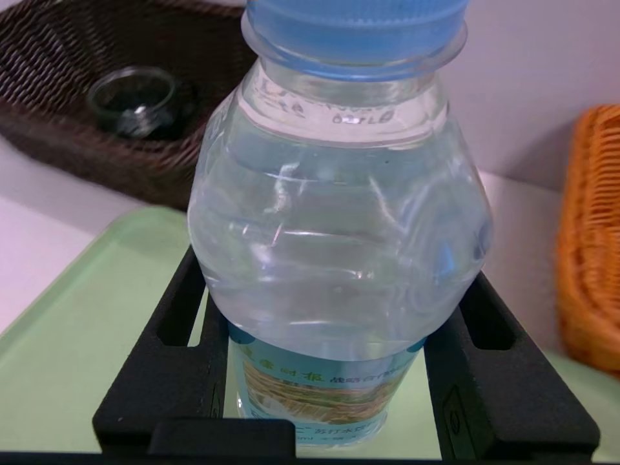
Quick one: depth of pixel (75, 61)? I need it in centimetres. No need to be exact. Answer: approx. 44 centimetres
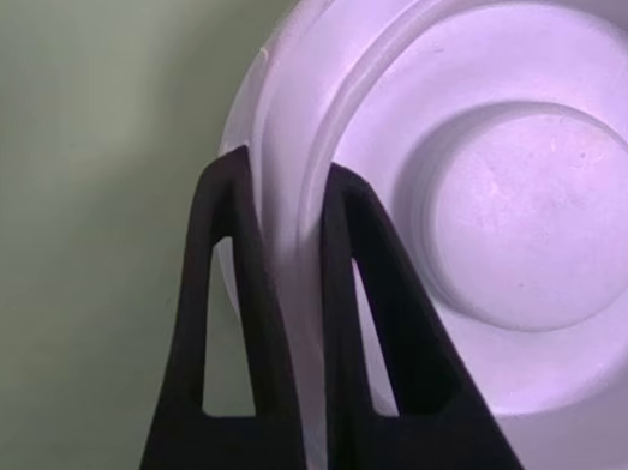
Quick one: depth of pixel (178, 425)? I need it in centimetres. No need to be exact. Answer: approx. 10 centimetres
